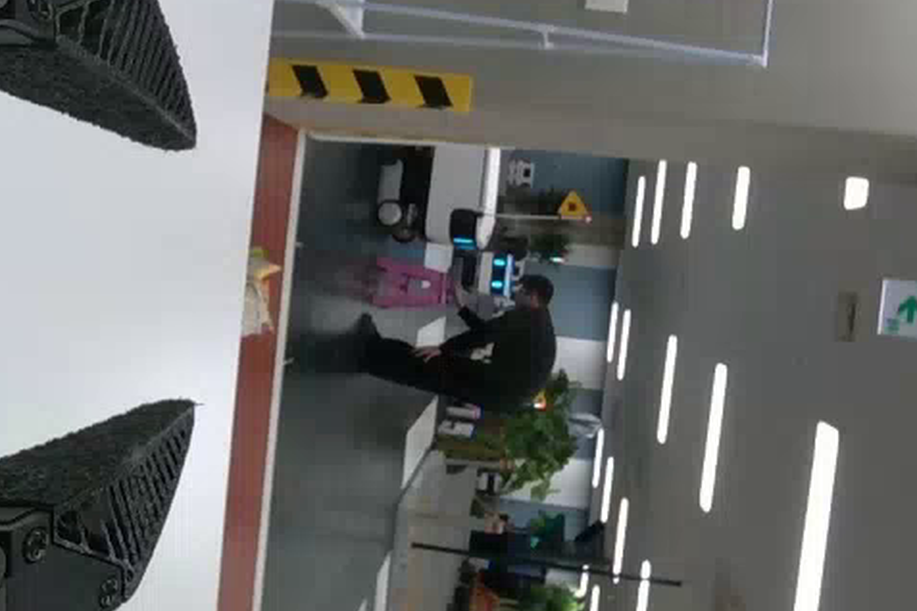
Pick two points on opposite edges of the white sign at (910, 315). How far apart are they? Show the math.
Real size: about 22.2 cm
Edge pixels: (909, 336), (914, 281)
Size in the image = sqrt((914 - 909)^2 + (336 - 281)^2) = 55 px
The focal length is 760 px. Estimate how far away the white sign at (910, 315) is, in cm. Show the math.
Depth = focal length * real size / size in the image = 760 * 22.2 / 55 = 306.8 cm
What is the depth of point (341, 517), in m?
4.675
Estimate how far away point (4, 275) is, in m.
0.365
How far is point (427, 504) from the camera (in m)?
7.686
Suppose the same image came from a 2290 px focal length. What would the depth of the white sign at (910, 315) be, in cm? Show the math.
Depth = focal length * real size / size in the image = 2290 * 22.2 / 55 = 924.3 cm
